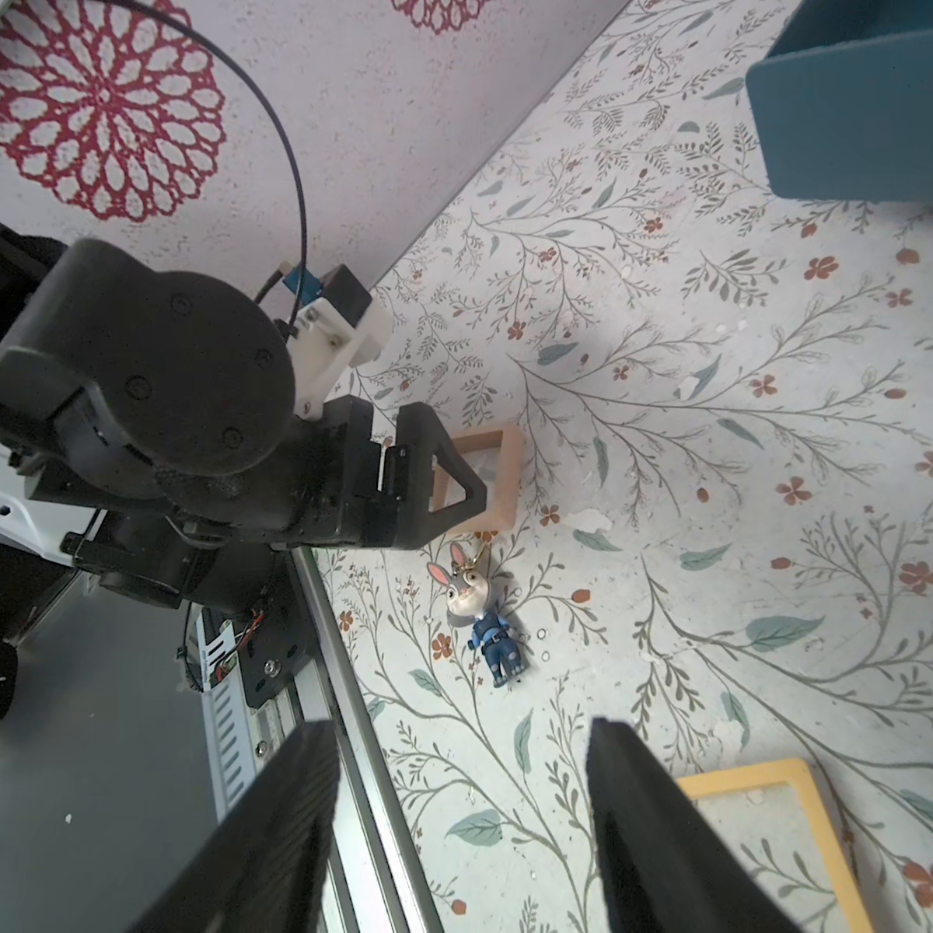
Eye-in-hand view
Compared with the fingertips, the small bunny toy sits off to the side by 0.003 m to the right.
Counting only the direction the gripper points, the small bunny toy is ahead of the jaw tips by 0.180 m.
